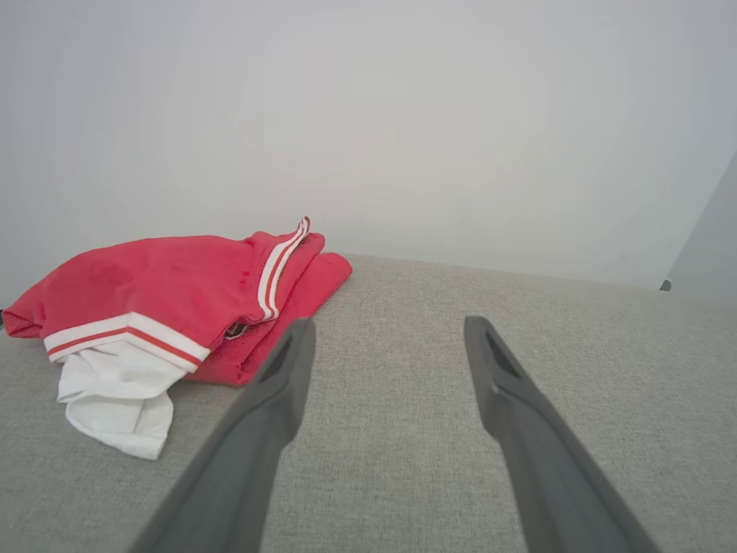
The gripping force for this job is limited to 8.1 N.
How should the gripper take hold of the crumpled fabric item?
Gently pinch a raised fold
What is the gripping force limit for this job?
8.1 N
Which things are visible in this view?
A red and white garment, a grey fabric surface, a pale wall and two gripper fingers
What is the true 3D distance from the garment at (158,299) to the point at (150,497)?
about 4.4in
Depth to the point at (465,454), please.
about 9.0in
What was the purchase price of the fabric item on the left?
The purchase price cannot be determined from the photo.
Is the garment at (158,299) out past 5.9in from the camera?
yes
